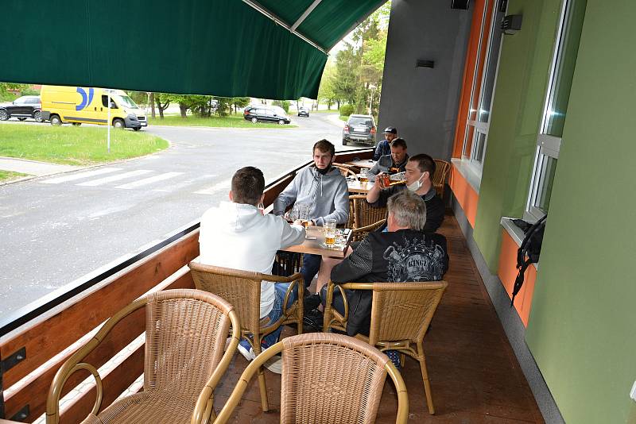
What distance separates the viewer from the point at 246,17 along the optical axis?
320 cm

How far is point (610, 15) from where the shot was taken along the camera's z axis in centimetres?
211

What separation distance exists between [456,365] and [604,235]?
167 cm

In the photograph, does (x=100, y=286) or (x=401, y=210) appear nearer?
(x=100, y=286)

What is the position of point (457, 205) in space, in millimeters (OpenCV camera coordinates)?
(2224, -108, 7633)

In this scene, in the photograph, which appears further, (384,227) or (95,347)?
(384,227)

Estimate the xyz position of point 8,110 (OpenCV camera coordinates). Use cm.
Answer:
(-463, -151, 715)

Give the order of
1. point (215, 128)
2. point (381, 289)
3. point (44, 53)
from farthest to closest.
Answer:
point (215, 128)
point (381, 289)
point (44, 53)

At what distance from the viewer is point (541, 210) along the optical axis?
12.6ft

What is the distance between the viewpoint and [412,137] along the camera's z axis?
30.9ft

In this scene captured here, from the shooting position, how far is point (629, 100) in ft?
6.02

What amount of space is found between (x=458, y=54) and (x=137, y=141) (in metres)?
13.7

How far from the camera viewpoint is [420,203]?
8.78 feet

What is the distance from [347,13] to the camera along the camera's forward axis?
6.95 metres

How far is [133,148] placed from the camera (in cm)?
1780

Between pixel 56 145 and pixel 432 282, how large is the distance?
1392cm

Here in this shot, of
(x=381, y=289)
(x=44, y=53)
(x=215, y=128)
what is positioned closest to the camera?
(x=44, y=53)

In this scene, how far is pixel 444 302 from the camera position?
14.2 ft

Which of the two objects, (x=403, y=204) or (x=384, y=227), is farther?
(x=384, y=227)

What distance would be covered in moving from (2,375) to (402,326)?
182 centimetres

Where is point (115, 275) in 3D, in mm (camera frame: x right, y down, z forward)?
(-984, 311, 2328)

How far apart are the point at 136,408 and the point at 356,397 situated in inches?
35.6

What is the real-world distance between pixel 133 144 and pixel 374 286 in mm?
17471
